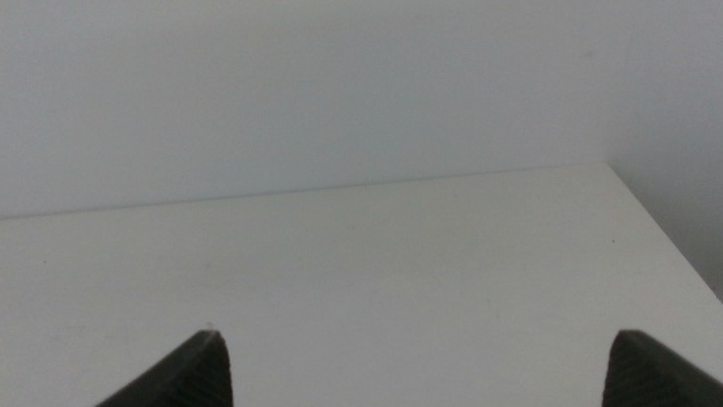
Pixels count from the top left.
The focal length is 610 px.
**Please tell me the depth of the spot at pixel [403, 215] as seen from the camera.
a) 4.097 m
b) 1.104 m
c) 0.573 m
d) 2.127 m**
c) 0.573 m

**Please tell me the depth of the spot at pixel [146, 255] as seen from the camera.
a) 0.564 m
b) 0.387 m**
a) 0.564 m

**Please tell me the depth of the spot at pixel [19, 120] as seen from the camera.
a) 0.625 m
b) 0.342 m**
a) 0.625 m

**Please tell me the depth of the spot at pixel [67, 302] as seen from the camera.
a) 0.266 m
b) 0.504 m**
b) 0.504 m

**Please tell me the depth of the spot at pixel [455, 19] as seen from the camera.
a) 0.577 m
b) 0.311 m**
a) 0.577 m

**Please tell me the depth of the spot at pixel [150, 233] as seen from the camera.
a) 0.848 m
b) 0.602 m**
b) 0.602 m

